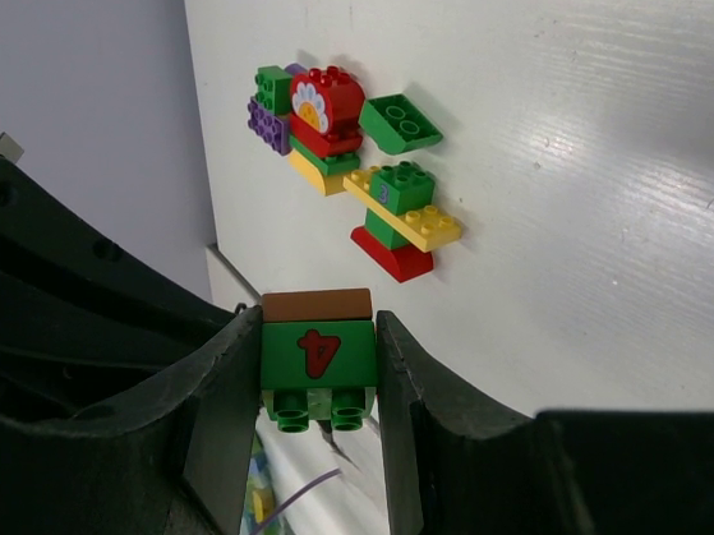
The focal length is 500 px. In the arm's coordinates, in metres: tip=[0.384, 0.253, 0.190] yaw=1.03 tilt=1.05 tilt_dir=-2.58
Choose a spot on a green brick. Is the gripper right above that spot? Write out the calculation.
Green brick: pixel (402, 188)
Spot straight below the gripper: (641, 206)
Gap right in the picture ≈ -0.138 m
Gap up in the picture ≈ -0.027 m (as if seen from straight overhead; perspective puts the point's pixel above the landing spot)
Picture right, in the arm's axes = (cos(yaw), sin(yaw)) = (cos(1.03), sin(1.03)) = (0.515, 0.857)
Picture up, in the arm's axes = (-sin(yaw), cos(yaw)) = (-0.857, 0.515)
Move = gap right · picture right + gap up · picture up = -0.138 · (0.515, 0.857) + (-0.027) · (-0.857, 0.515) = (-0.048, -0.132) m
Goal = tip + move = (0.384, 0.253) + (-0.048, -0.132) = (0.336, 0.121) m
Distance to move = √((-0.048)² + (-0.132)²) = 0.140 m
Lined up (within 0.02 m)? 0.140 ≥ 0.02, so no
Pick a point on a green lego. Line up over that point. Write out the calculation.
Green lego: pixel (392, 119)
Spot straight below the gripper: (641, 206)
Gap right in the picture ≈ -0.155 m
Gap up in the picture ≈ 0.015 m
Picture right, in the arm's axes = (cos(yaw), sin(yaw)) = (cos(1.03), sin(1.03)) = (0.515, 0.857)
Picture up, in the arm's axes = (-sin(yaw), cos(yaw)) = (-0.857, 0.515)
Move = gap right · picture right + gap up · picture up = -0.155 · (0.515, 0.857) + 0.015 · (-0.857, 0.515) = (-0.093, -0.125) m
Goal = tip + move = (0.384, 0.253) + (-0.093, -0.125) = (0.291, 0.128) m
Distance to move = √((-0.093)² + (-0.125)²) = 0.156 m
Already lined up (within 0.02 m)? 0.156 ≥ 0.02, so no
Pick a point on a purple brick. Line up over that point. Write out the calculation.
Purple brick: pixel (272, 128)
Spot straight below the gripper: (641, 206)
Gap right in the picture ≈ -0.296 m
Gap up in the picture ≈ -0.014 m (as if seen from straight overhead; perspective puts the point's pixel above the landing spot)
Picture right, in the arm's axes = (cos(yaw), sin(yaw)) = (cos(1.03), sin(1.03)) = (0.515, 0.857)
Picture up, in the arm's axes = (-sin(yaw), cos(yaw)) = (-0.857, 0.515)
Move = gap right · picture right + gap up · picture up = -0.296 · (0.515, 0.857) + (-0.014) · (-0.857, 0.515) = (-0.140, -0.261) m
Goal = tip + move = (0.384, 0.253) + (-0.140, -0.261) = (0.244, -0.008) m
Distance to move = √((-0.140)² + (-0.261)²) = 0.296 m
Already lined up (within 0.02 m)? 0.296 ≥ 0.02, so no
